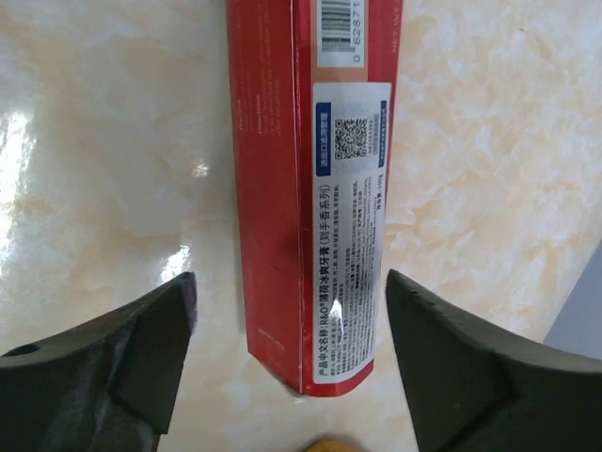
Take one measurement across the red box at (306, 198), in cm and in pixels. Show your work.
Physical span ≈ 5.5 cm
Edge pixels: (238, 198), (383, 198)
Apparent span = 383 - 238 = 145 px
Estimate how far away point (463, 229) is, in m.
0.242
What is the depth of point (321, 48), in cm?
10.7
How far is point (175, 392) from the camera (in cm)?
11.4
